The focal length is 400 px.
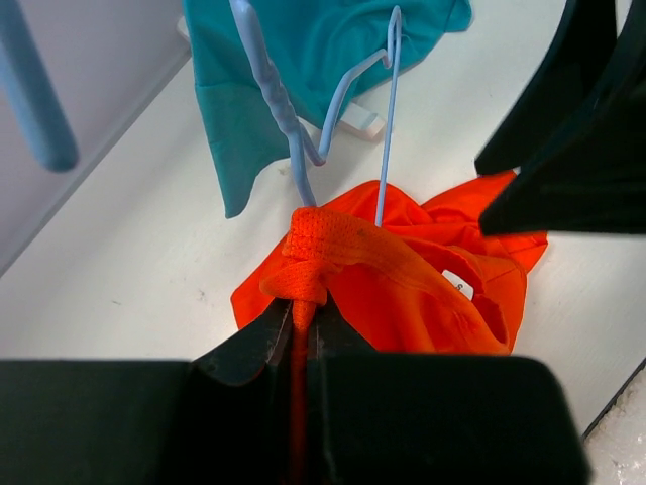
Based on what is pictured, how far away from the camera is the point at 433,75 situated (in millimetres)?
504

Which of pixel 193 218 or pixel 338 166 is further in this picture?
pixel 193 218

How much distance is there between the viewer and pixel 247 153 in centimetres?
39.1

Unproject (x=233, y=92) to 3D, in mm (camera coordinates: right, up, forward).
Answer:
(-72, 133, 335)

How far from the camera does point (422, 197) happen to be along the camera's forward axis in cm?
47.1

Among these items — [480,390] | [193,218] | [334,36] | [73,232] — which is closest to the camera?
[480,390]

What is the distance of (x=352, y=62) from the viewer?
49.0 cm

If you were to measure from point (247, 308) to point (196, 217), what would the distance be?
0.153 metres

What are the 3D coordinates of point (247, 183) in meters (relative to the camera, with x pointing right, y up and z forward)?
(-0.074, 0.069, 0.415)

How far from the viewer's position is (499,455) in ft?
0.096

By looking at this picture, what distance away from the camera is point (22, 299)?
58.6 centimetres

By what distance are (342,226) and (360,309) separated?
0.162 feet

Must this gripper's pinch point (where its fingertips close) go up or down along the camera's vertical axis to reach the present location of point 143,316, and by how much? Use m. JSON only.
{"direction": "down", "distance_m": 0.074}

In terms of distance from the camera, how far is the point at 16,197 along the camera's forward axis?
57.4 cm

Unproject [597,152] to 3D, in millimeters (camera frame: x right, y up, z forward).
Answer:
(111, 39, 156)

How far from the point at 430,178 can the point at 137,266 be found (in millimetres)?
409

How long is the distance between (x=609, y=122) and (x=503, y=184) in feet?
1.002

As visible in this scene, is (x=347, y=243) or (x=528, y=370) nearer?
(x=528, y=370)

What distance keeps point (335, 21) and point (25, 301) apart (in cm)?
59.8

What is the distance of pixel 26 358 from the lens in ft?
1.836

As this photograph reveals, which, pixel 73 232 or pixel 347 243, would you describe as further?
pixel 73 232

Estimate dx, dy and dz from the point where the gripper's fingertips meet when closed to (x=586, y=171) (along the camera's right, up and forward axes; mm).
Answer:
(117, 49, 13)

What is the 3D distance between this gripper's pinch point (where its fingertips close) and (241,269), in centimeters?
37.1

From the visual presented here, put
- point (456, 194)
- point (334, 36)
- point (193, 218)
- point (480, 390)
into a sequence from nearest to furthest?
point (480, 390)
point (456, 194)
point (334, 36)
point (193, 218)

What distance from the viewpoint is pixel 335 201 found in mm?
491

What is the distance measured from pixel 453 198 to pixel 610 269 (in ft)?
0.571

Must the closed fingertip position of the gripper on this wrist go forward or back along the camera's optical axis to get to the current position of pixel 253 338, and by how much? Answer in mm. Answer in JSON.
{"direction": "back", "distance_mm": 57}
